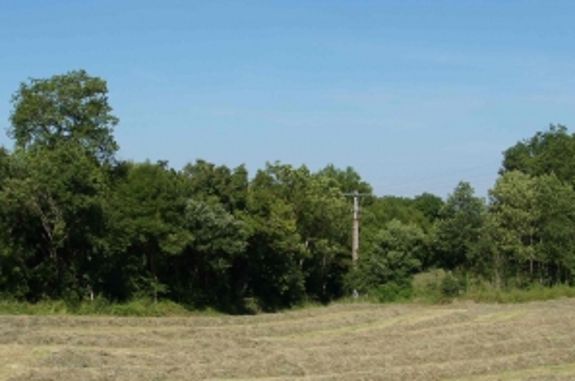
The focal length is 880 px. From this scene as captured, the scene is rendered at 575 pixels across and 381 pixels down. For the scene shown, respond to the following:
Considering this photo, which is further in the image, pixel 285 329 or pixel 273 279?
pixel 273 279

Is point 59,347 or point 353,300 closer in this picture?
point 59,347

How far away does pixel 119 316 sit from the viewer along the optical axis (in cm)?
3891

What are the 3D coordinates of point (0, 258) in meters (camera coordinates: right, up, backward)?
(-12.48, -2.96, -37.53)

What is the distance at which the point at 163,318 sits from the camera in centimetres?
3911

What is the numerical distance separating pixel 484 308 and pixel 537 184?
16.0 m

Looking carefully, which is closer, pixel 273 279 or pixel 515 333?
pixel 515 333

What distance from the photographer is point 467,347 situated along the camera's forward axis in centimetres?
2856

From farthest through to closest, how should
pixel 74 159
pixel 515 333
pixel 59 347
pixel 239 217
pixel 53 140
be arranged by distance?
pixel 53 140 → pixel 239 217 → pixel 74 159 → pixel 515 333 → pixel 59 347

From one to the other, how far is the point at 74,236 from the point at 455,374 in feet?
71.2

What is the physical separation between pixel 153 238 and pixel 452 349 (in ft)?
63.2

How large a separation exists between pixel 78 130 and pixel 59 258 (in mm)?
16912

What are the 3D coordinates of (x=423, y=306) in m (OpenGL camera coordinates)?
(6.77, -5.90, -45.89)

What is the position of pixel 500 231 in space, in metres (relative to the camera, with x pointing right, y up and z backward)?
(12.84, -2.48, -55.57)

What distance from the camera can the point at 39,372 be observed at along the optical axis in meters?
21.4

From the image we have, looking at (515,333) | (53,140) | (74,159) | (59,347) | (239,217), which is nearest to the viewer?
(59,347)

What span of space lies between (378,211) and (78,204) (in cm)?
3420

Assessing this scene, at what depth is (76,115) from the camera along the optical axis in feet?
183

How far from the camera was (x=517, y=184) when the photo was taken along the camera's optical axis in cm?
5600

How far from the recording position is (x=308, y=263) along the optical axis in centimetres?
5489

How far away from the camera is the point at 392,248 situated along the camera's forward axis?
56126mm

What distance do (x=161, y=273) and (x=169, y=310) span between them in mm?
3535

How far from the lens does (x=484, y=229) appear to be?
56534 millimetres
